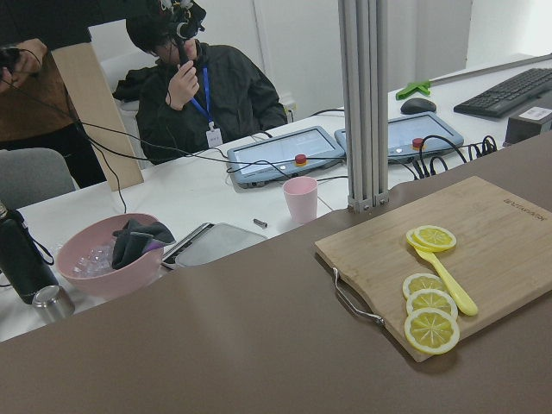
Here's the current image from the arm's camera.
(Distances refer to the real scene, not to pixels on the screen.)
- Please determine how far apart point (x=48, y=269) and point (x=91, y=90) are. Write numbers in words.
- four hundred seventy-two millimetres
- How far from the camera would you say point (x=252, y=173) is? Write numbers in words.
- one thousand fifty millimetres
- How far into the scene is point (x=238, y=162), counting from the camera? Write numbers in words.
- one thousand one hundred eighteen millimetres
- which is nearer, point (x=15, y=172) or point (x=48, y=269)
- point (x=48, y=269)
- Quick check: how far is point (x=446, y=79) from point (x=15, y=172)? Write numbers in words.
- one thousand four hundred seventy-four millimetres
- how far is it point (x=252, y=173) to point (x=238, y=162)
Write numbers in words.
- eighty-nine millimetres
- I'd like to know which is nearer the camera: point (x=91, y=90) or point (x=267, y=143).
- point (x=91, y=90)
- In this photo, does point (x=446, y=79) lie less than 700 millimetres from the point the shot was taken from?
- no
